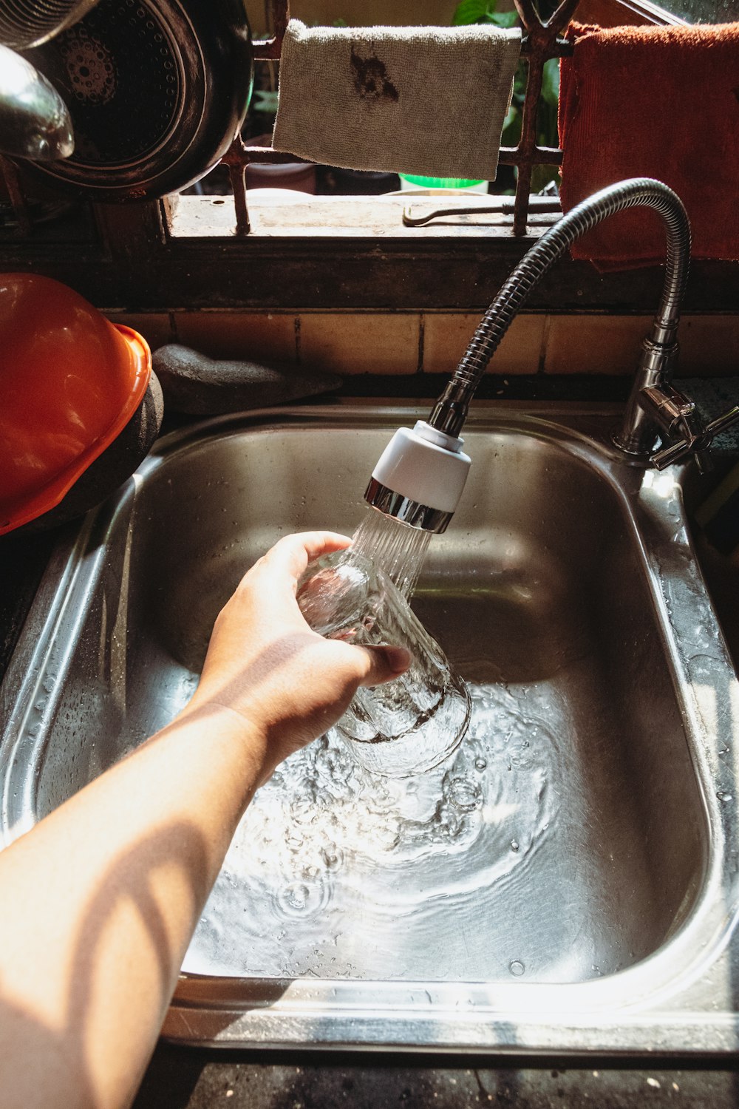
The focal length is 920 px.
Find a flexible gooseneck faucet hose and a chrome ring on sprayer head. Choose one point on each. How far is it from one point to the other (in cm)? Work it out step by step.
Flexible gooseneck faucet hose: at (434, 441), depth: about 43.6 cm
Chrome ring on sprayer head: at (406, 508), depth: about 44.5 cm
Gap across the image: about 3.5 cm
Depth gap = 44.5 - 43.6 = 0.9 cm
Total distance = sqrt(gap across the image^2 + depth gap^2) = sqrt(3.5^2 + 0.9^2) = 3.6 cm
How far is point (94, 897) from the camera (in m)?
0.35
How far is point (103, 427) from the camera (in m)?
0.57
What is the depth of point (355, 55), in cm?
55.7
